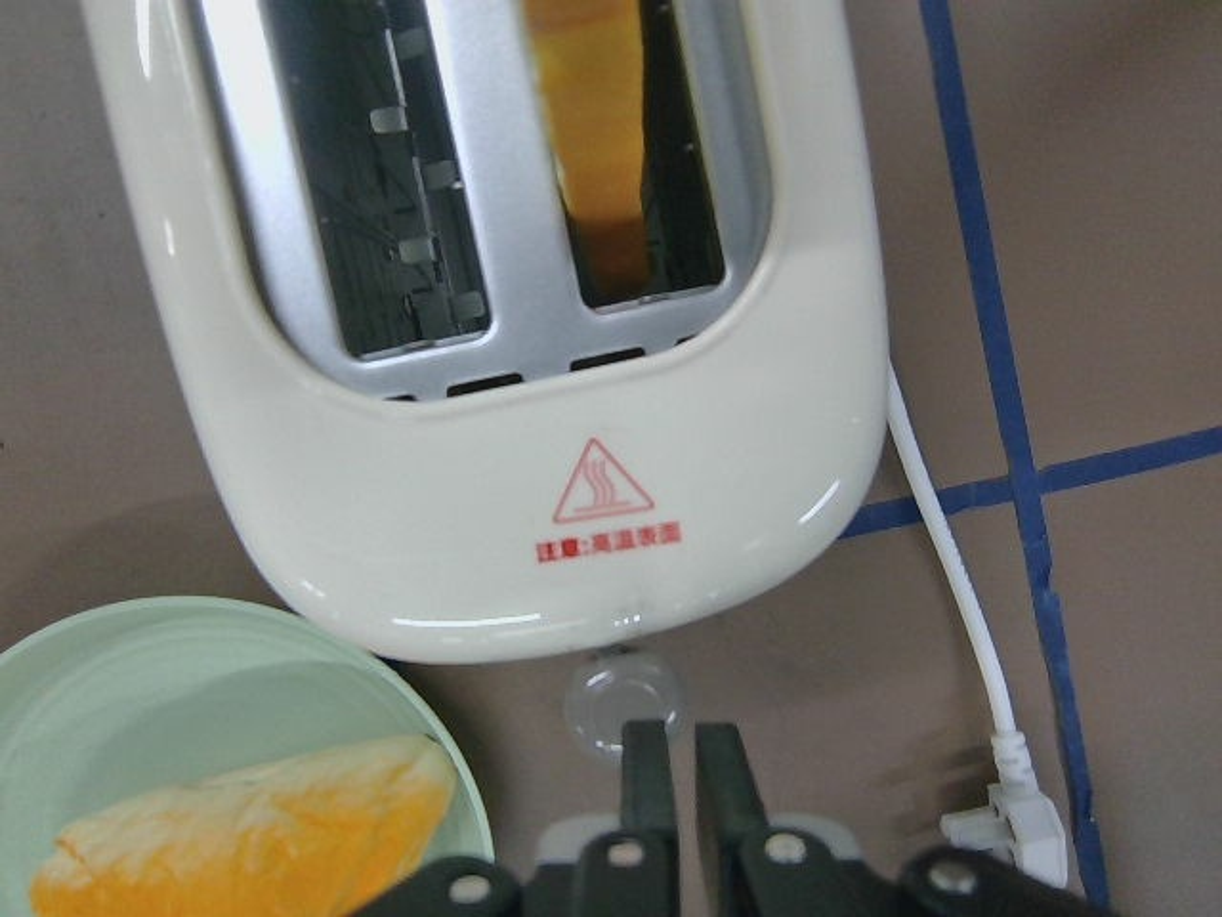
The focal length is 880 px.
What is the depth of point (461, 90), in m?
0.152
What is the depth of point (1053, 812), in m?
0.302
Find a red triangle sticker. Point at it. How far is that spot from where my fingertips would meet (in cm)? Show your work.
Where the fingertips would meet: pixel (682, 784), depth ≈ 16.0 cm
Red triangle sticker: pixel (600, 488), depth ≈ 15.3 cm
Forward = object depth - fingertip depth = 15.3 - 16.0 = -0.7 cm
Right of the fingertips ≈ -1.5 cm
Down from the fingertips ≈ -5.4 cm
Total distance = √(forward² + right² + down²) = √((-0.7)² + (-1.5)² + (-5.4)²) = 5.6 cm
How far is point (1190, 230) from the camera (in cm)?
31.4
